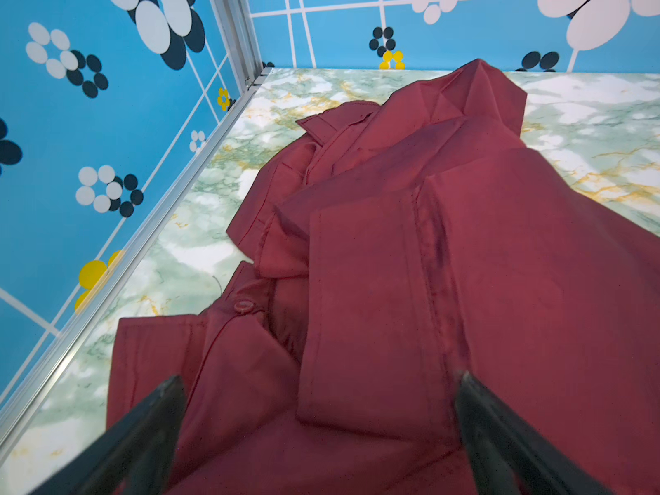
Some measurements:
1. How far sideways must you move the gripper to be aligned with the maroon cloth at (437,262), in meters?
0.057 m right
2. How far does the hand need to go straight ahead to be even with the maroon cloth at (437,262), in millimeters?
45 mm
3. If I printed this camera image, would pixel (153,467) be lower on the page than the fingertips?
yes
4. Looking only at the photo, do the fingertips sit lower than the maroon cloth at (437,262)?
yes
